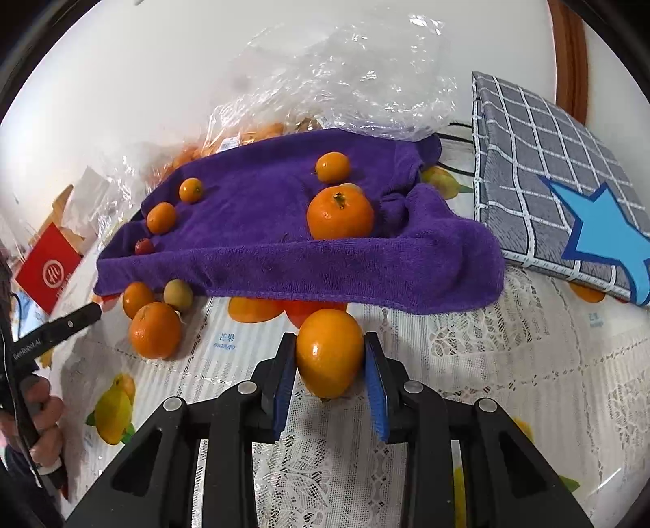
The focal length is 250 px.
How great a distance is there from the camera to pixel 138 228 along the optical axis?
0.794ft

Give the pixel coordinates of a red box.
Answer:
[48,267]

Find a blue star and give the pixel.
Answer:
[607,227]

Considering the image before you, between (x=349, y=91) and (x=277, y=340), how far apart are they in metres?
0.307

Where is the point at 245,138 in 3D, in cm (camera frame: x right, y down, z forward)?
(-12.9, -21.4, 33.0)

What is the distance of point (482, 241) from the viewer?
0.382 ft

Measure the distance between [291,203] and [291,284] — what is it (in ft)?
0.338

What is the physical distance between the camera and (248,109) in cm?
34.4

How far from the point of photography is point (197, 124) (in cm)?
41.8

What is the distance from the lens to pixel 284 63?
0.967 feet

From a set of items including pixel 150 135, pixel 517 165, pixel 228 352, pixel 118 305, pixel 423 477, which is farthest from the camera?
pixel 150 135

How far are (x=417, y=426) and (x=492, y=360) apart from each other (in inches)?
2.87

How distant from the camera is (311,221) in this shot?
0.152 m

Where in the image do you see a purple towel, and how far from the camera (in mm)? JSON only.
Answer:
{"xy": [284, 227], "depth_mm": 200}

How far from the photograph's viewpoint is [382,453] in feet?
0.297

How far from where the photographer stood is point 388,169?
0.215m

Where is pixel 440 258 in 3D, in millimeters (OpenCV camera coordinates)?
(55, -9, 114)

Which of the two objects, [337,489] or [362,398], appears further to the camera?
[362,398]

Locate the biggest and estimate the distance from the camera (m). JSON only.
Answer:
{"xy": [340, 213], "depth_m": 0.141}

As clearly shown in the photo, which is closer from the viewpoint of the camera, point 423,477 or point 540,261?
point 423,477

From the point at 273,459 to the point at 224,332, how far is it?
0.283 feet
